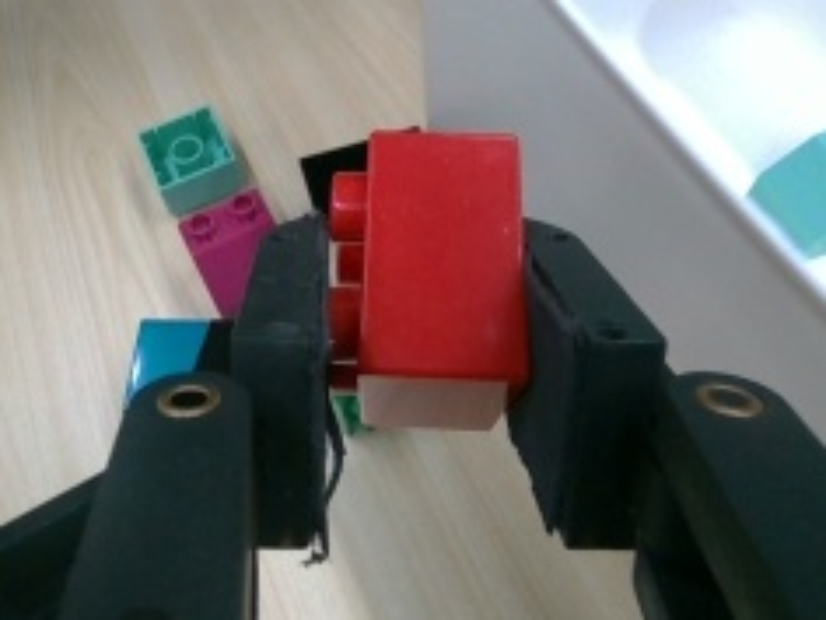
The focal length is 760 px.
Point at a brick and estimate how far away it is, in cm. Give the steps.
Position in the image: (442, 271)
Edge pixels: (428, 131), (428, 425)
Size in pixels = 425 − 131 = 294 px
Actual size ≈ 3.9 cm
Distance from the camera = focal length × actual size / size in pixels = 760 × 3.9 / 294 = 10.1 cm
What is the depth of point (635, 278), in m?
0.164
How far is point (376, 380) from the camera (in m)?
0.089
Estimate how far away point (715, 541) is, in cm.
5.8
